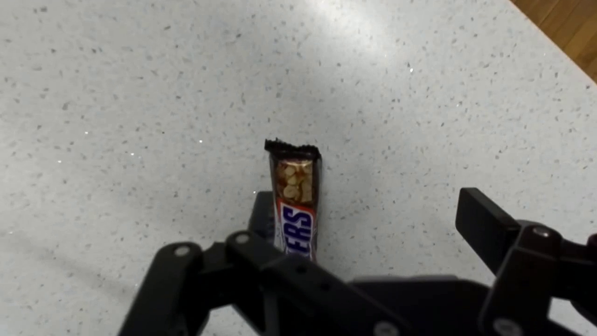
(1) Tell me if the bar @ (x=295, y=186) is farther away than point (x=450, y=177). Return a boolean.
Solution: False
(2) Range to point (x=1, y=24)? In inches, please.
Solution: Approximately 7.3in
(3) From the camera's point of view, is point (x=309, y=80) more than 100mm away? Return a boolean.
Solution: True
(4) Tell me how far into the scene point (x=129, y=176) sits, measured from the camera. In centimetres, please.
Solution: Approximately 21.3cm
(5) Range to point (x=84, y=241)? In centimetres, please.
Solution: Approximately 22.0cm
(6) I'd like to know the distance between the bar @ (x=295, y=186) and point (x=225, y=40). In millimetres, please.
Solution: Approximately 95mm
